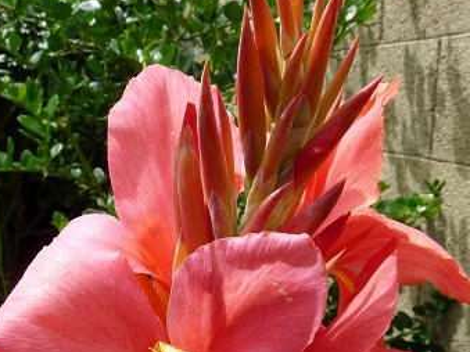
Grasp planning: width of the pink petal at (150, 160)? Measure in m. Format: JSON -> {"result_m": 0.040}
